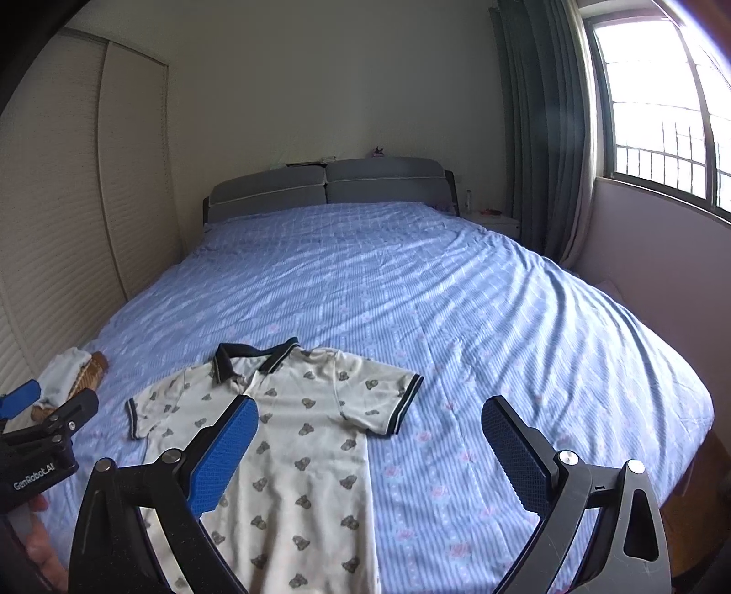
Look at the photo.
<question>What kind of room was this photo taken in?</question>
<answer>It was taken in a bedroom.</answer>
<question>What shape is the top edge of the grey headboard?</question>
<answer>Gently curved, with rounded corners</answer>
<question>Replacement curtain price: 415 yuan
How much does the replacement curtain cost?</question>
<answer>The replacement curtain costs 415 yuan.</answer>
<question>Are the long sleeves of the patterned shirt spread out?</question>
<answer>The sleeves are short, not long</answer>
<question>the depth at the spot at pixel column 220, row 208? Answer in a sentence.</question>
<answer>I'd estimate 1.74 m.</answer>
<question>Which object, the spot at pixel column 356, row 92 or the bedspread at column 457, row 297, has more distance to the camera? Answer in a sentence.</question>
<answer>The spot at pixel column 356, row 92 sits farther back.</answer>
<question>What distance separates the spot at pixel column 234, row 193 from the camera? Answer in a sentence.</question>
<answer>Its depth is about 1.75 m.</answer>
